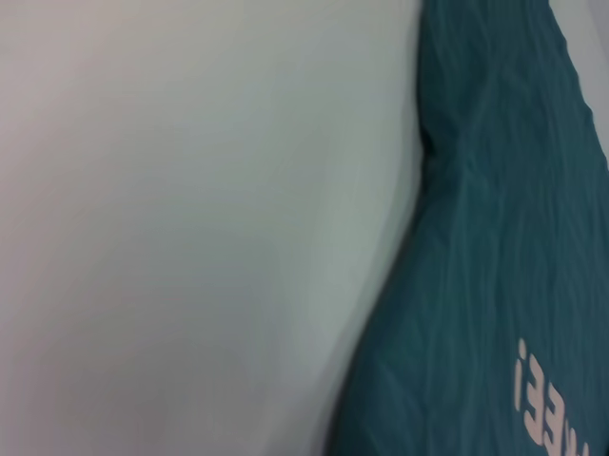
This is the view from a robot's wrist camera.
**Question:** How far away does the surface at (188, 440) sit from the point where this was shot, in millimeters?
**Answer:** 153 mm

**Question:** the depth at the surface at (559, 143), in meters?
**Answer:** 0.563 m

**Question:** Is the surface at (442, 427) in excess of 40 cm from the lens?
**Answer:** no

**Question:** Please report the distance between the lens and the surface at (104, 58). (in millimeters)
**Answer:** 152 mm

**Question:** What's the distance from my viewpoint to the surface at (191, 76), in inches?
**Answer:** 7.0 in

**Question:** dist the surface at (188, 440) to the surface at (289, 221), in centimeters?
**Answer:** 8.2 cm

